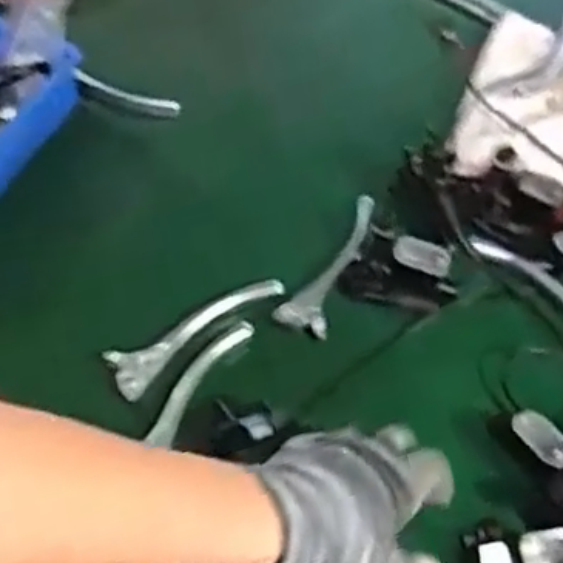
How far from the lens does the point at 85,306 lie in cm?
71.7

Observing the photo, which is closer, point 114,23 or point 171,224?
point 171,224

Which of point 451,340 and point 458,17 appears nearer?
point 451,340

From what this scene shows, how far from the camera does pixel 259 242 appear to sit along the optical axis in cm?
74.9

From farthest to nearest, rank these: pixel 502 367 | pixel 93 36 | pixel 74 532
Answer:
pixel 93 36
pixel 502 367
pixel 74 532

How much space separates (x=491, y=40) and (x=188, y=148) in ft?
1.062

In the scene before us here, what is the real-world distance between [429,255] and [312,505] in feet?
0.993

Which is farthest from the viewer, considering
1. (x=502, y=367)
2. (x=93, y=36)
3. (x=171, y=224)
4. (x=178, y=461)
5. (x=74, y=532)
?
(x=93, y=36)

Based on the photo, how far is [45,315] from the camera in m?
0.708

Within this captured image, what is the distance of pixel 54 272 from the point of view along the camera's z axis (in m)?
0.733

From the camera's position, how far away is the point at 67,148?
0.791 meters

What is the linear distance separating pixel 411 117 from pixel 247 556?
519 mm

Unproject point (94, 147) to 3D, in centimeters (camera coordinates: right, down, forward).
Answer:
(-16.6, -12.0, 79.5)

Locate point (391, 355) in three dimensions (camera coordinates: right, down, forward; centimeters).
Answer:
(8.3, 5.5, 68.4)

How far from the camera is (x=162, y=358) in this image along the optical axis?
25.42 inches

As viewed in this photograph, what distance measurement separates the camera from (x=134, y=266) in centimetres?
73.7

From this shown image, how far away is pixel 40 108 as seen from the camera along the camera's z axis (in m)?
0.720

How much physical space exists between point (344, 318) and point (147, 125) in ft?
0.870

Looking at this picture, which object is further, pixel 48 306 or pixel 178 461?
pixel 48 306

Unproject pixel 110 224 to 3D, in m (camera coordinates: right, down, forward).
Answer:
(-0.145, -0.048, 0.758)

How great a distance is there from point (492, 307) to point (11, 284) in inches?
15.02

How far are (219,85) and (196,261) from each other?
202mm

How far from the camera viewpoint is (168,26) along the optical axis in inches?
35.02
